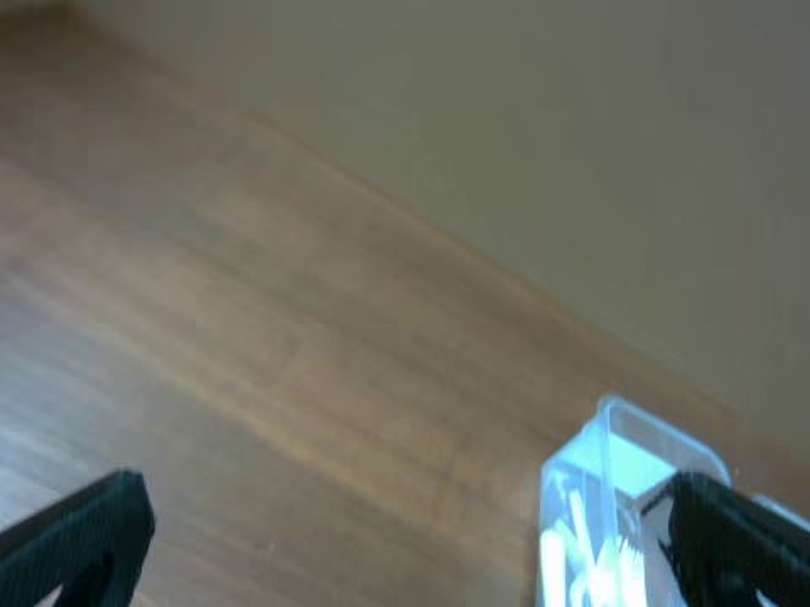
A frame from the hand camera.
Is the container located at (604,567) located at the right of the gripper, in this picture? yep
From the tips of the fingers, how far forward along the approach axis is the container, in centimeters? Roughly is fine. about 17 cm
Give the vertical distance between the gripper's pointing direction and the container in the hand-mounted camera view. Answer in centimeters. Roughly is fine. 24 cm down
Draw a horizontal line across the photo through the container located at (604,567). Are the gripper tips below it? nope
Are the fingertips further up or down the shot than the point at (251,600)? up
